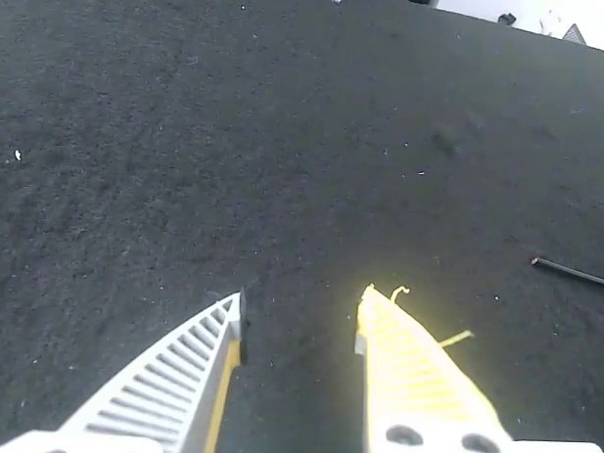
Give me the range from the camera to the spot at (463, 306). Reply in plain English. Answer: The spot at (463, 306) sits about 22.1 cm away.
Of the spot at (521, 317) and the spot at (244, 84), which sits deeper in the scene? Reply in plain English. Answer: The spot at (244, 84) is further away.
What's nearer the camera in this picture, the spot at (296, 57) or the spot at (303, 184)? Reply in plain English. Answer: That would be the spot at (303, 184).
